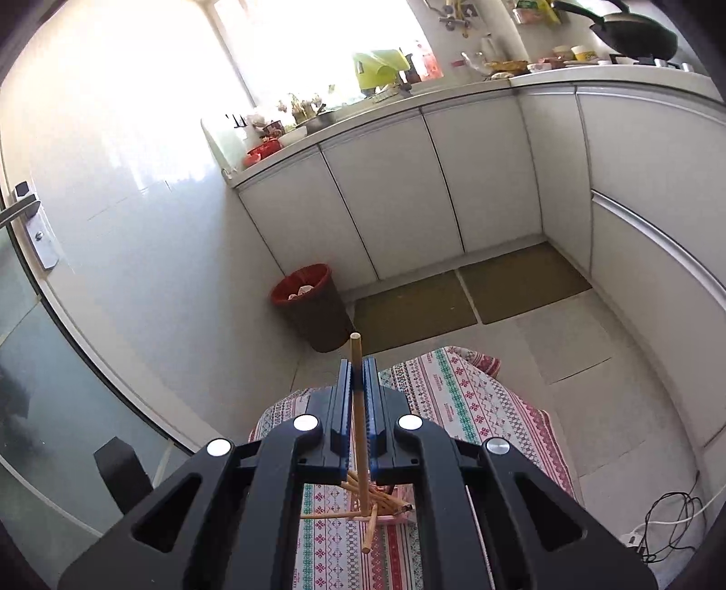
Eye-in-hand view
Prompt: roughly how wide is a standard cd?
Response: a standard cd is about 12 cm across.

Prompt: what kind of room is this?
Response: a kitchen with a tiled floor

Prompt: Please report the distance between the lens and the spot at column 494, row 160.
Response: 88.9 cm

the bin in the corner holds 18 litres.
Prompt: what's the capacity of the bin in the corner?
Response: the bin holds 18 litres.

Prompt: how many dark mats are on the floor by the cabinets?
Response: there are two dark mats on the floor.

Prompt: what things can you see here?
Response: wooden sticks, patterned cloth, bin, floor mats, cabinets, wok, cables

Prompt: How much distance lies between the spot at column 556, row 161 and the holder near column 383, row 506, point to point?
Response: 107.6 cm

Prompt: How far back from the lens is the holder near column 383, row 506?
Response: 29.5 cm

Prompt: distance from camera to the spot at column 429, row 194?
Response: 100.6 cm

